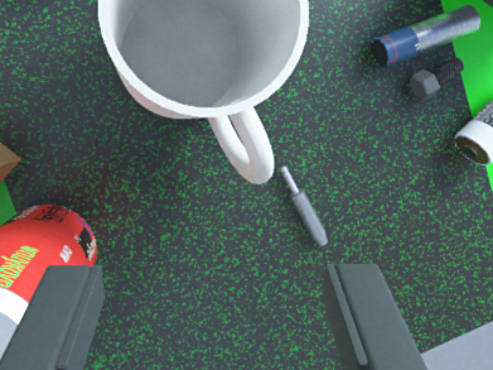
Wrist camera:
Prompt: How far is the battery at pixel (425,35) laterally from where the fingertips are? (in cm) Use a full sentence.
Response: The arm's lateral step to align the jaws with the battery at pixel (425,35) is 12.5cm right.

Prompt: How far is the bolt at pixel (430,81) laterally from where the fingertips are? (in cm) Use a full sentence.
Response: The arm's lateral step to align the jaws with the bolt at pixel (430,81) is 12.9cm right.

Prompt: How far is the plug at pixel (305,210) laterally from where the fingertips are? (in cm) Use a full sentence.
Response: The arm's lateral step to align the jaws with the plug at pixel (305,210) is 5.2cm right.

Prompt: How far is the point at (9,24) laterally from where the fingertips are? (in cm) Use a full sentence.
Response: The arm's lateral step to align the jaws with the point at (9,24) is 11.0cm left.

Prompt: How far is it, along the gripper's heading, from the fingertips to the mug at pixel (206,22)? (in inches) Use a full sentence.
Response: Moving straight along its axis, the tool tip reaches the level of the mug at pixel (206,22) after 7.2in.

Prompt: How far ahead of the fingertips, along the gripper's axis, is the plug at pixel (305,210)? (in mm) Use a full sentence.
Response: For the fingertips to be even with the plug at pixel (305,210), the arm must advance 147mm.

